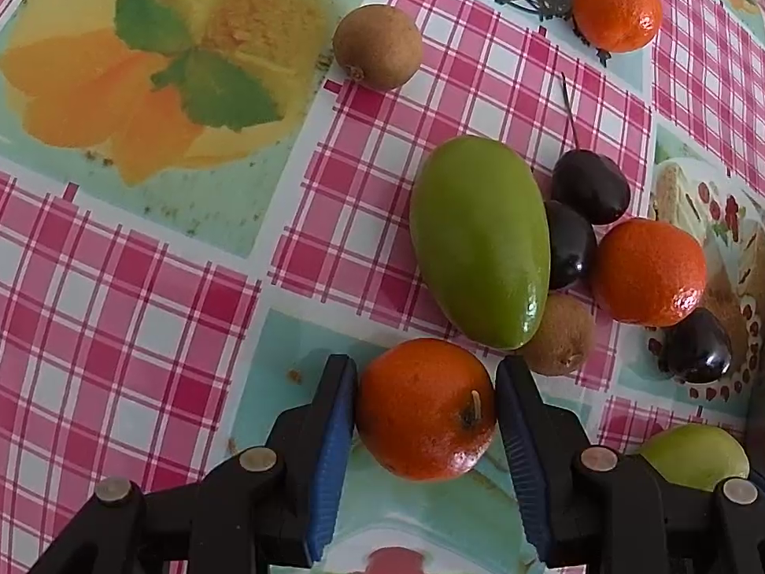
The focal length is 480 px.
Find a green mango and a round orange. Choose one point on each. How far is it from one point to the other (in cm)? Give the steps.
Green mango: at (478, 211), depth: about 11.6 cm
Round orange: at (425, 417), depth: about 10.5 cm
Difference in the image plane: about 4.9 cm
Depth difference = 11.6 - 10.5 = 1.1 cm
Straight-line distance = sqrt(difference in the image plane^2 + depth difference^2) = sqrt(4.9^2 + 1.1^2) = 5.0 cm
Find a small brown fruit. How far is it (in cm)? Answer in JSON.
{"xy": [377, 44], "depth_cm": 12.5}
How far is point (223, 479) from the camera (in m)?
0.069
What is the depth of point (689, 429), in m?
0.150
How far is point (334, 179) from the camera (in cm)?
13.7
